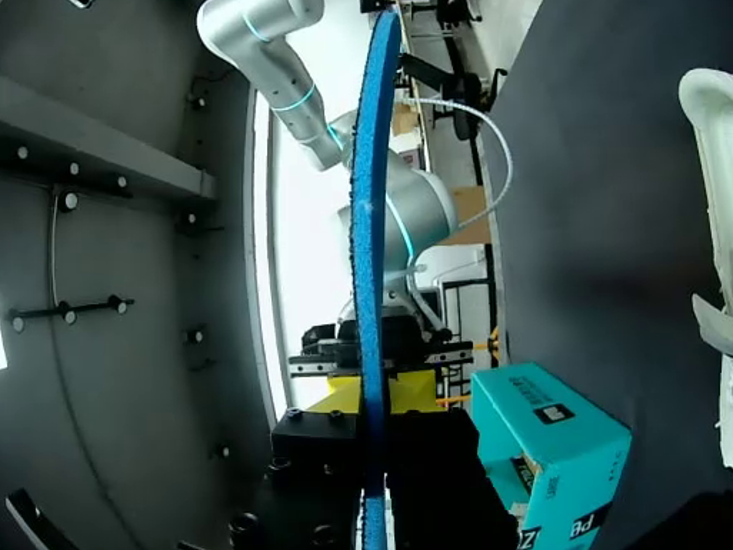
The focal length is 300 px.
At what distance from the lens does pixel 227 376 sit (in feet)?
10.258

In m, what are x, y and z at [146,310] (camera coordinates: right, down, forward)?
(-2.056, 0.348, 2.261)

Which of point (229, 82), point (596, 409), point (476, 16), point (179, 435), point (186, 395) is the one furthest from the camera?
point (229, 82)

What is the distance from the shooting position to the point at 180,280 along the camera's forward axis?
2.818 meters

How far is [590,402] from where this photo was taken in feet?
1.187

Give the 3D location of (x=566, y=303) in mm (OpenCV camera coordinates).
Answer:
(365, 55, 464)

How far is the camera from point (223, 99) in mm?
3028

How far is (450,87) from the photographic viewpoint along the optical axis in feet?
6.544

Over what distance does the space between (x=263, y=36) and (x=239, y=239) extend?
3.025 metres

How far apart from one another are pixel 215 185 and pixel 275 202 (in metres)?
0.761

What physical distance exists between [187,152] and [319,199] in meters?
1.727

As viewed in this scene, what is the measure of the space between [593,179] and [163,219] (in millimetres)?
3325

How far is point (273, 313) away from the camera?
3344 millimetres

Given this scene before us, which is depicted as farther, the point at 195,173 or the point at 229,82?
the point at 229,82

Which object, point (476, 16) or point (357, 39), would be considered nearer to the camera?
point (476, 16)

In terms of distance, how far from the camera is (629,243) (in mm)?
274

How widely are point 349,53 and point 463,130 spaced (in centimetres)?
230.8

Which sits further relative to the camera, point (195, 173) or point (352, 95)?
point (352, 95)

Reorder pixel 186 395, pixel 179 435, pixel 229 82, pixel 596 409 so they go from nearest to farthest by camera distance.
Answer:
pixel 596 409 → pixel 179 435 → pixel 186 395 → pixel 229 82

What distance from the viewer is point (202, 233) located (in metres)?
3.133

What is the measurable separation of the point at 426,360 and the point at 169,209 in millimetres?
3328

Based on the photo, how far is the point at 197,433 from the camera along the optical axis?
2.623 meters

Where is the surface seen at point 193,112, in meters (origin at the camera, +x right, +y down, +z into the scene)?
(-2.157, -1.983, 2.881)
